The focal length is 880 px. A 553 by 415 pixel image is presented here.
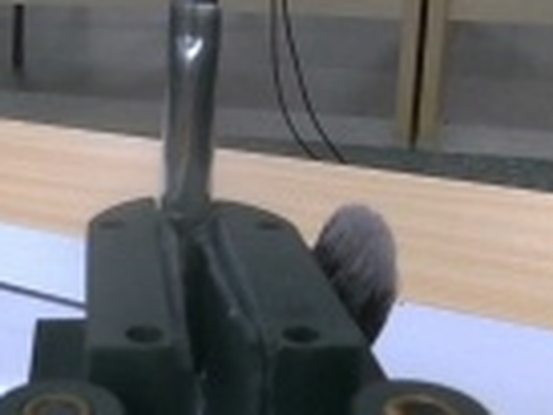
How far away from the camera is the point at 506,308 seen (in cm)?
33.1

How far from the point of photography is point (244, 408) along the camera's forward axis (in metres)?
0.082

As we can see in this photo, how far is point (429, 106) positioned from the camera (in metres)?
1.549

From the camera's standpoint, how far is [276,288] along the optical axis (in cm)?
8.9

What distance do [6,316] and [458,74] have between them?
169.3 cm

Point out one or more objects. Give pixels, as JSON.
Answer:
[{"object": "makeup brush", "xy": [187, 58]}]

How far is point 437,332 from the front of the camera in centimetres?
29.4

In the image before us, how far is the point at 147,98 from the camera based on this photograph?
69.30 inches

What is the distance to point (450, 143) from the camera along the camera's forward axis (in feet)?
5.308

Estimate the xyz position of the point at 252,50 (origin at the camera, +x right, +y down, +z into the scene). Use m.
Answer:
(-0.050, -0.290, 1.644)

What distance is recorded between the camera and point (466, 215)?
0.376m

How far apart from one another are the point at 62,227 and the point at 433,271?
152mm

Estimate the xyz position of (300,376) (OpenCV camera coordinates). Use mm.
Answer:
(2, 15, 79)
